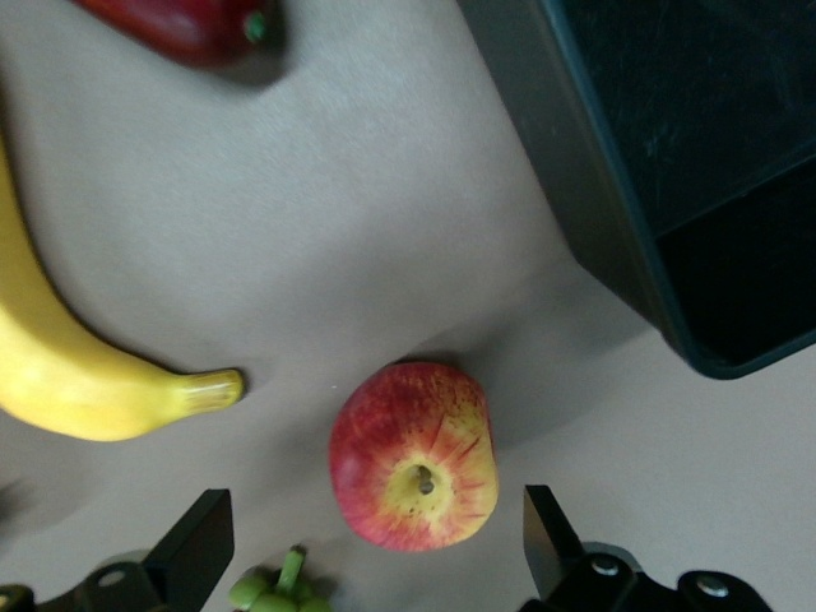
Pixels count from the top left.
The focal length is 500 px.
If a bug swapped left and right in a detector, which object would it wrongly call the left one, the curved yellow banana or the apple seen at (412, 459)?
the apple
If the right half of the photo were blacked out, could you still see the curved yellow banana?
yes
